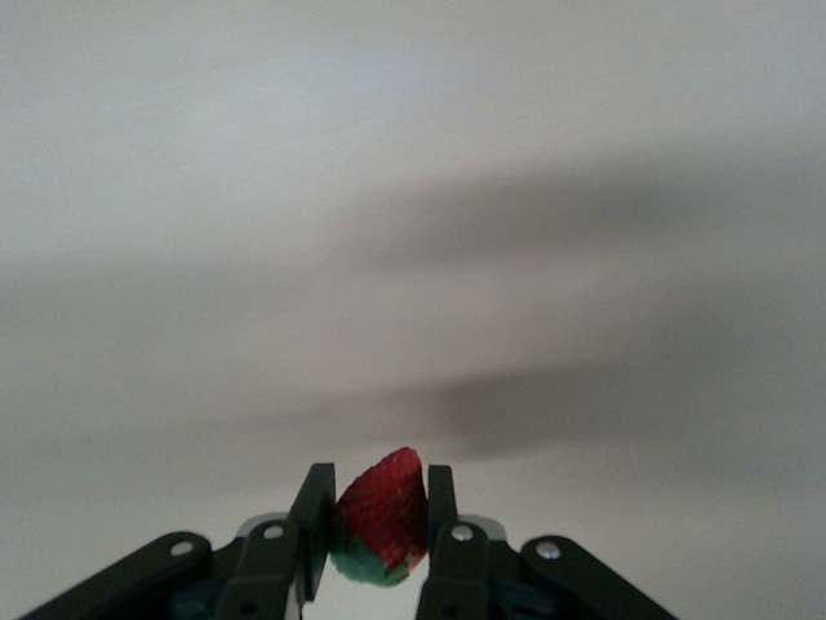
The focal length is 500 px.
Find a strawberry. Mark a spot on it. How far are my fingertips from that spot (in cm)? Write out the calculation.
Where the fingertips would meet: at (383, 494), depth: about 16.4 cm
Strawberry: at (380, 541), depth: about 13.6 cm
Ahead = object depth - fingertip depth = 13.6 - 16.4 = -2.8 cm
Right of the fingertips: about 0.1 cm
Down from the fingertips: about 0.3 cm
Distance = sqrt(ahead^2 + right^2 + down^2) = sqrt((-2.8)^2 + 0.1^2 + 0.3^2) = 2.8 cm
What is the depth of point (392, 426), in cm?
22.3
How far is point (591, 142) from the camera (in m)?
0.182
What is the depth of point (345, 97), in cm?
18.3
